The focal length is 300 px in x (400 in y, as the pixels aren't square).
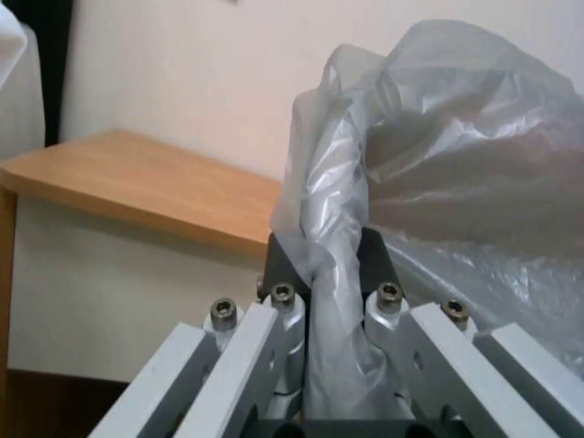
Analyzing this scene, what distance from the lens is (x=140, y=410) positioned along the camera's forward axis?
0.206 ft

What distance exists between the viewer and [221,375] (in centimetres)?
6.9

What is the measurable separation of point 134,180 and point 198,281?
0.12 m

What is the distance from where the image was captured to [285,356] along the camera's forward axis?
0.10 m

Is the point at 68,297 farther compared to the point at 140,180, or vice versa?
the point at 140,180

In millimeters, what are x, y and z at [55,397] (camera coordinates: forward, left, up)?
(427, 346, -196)

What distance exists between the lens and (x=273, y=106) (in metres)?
0.62

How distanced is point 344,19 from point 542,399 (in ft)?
2.13

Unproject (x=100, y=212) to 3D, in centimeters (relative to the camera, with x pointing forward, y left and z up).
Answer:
(26.8, 17.5, 0.4)

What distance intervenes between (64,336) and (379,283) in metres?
0.34

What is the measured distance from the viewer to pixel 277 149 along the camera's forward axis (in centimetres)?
64.5

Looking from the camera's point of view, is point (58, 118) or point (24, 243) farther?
point (58, 118)

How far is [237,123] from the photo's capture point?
615 mm

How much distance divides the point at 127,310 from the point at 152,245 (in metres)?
0.06

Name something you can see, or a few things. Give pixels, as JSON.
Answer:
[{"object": "bag", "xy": [438, 158]}]

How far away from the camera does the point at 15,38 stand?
13.45 inches

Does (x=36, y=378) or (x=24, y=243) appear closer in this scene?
(x=24, y=243)

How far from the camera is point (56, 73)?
505 millimetres
